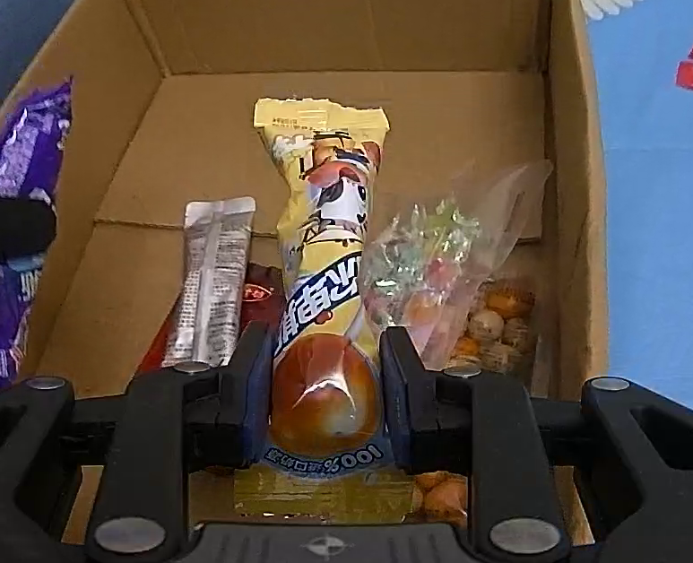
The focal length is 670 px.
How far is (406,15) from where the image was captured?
0.381 meters

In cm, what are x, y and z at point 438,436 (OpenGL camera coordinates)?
(1.3, -2.2, -9.4)

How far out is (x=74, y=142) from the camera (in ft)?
1.223

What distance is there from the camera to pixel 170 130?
42.8cm

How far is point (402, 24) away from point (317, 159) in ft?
0.854

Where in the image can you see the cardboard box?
[567,83]

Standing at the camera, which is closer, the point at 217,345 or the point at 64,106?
the point at 64,106

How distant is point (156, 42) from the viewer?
43.4 centimetres

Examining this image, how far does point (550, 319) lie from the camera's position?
295 mm

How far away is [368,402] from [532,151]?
27.8 centimetres

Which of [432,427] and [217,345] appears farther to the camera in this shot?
[217,345]

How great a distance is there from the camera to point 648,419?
8.4cm

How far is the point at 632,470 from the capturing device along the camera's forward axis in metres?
0.070

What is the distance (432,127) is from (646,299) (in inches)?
6.30

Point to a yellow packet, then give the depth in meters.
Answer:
[325, 263], 0.145 meters

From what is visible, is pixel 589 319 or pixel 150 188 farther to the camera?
pixel 150 188

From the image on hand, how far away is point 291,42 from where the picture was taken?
0.416 m

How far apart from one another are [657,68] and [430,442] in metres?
0.409

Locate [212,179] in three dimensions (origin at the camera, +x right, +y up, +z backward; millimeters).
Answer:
(-81, 61, -399)
